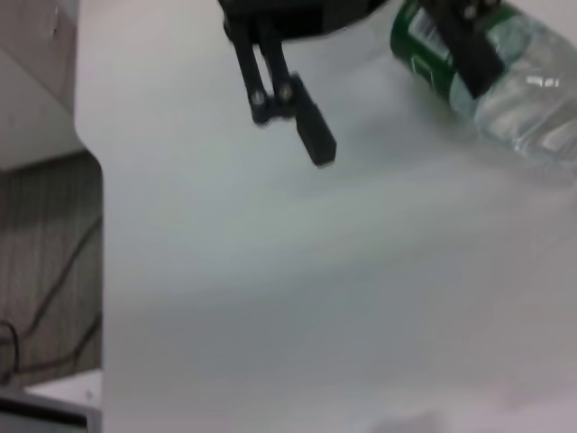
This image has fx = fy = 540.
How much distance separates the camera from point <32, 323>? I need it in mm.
~1381 millimetres

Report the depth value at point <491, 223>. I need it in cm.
~28.7 centimetres

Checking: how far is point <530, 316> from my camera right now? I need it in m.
~0.260 metres

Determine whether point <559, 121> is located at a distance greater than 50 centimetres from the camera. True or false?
False

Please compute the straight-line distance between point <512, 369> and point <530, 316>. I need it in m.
~0.027 metres

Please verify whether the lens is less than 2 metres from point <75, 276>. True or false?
True

